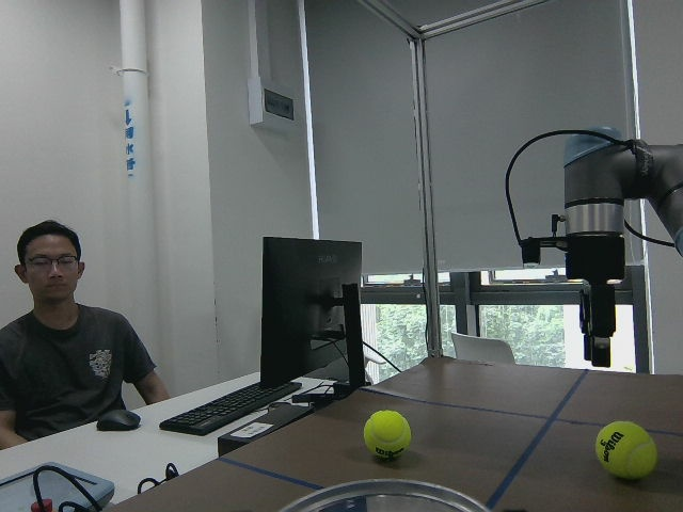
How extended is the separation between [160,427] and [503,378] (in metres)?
0.81

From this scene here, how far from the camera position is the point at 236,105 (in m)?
2.48

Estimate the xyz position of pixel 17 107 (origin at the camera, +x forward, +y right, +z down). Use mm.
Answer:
(2154, -1415, -660)

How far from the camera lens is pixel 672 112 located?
196.0 cm

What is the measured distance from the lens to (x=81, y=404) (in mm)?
1522

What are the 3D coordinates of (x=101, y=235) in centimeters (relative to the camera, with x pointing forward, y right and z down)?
(243.2, -117.6, -11.3)

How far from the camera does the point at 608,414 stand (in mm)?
856

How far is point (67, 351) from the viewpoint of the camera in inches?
60.19

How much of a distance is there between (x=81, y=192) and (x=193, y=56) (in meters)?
0.84

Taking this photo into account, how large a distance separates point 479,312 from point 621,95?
126.7 centimetres

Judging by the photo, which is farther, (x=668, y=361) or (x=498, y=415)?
(x=668, y=361)

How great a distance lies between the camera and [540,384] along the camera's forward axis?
1066 mm

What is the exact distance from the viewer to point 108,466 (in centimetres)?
96.3

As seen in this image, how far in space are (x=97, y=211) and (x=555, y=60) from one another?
229.0 cm

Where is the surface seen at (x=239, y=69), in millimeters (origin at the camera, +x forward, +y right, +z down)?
(2513, -517, -956)

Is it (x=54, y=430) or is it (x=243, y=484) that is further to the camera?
(x=54, y=430)

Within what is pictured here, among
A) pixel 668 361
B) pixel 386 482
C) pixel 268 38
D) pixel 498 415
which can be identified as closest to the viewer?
pixel 386 482

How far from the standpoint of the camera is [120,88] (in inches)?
100.68

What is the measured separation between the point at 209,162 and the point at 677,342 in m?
2.14

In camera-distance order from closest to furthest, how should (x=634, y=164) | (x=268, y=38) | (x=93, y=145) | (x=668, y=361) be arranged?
(x=634, y=164) → (x=668, y=361) → (x=93, y=145) → (x=268, y=38)

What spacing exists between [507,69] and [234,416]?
2.05 metres

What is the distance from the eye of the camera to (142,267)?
95.43 inches

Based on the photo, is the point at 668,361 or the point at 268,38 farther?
the point at 268,38
